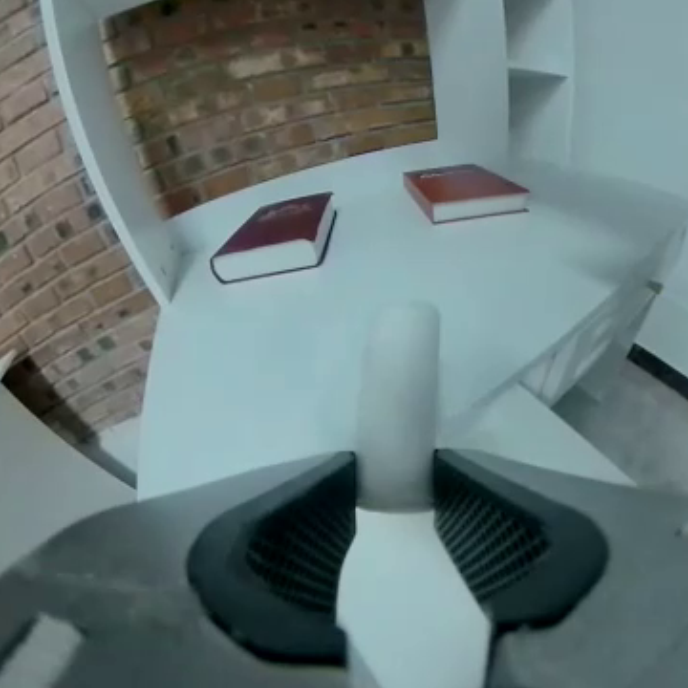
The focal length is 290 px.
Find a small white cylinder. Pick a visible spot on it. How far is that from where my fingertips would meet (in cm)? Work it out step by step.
Where the fingertips would meet: pixel (403, 435), depth ≈ 11.0 cm
Small white cylinder: pixel (400, 385), depth ≈ 11.5 cm
Forward = object depth - fingertip depth = 11.5 - 11.0 = 0.5 cm
Right of the fingertips ≈ -0.1 cm
Down from the fingertips ≈ -2.0 cm
Total distance = √(forward² + right² + down²) = √(0.5² + (-0.1)² + (-2.0)²) = 2.1 cm
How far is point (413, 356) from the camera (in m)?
0.120
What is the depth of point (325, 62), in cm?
54.2
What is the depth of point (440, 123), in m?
0.669
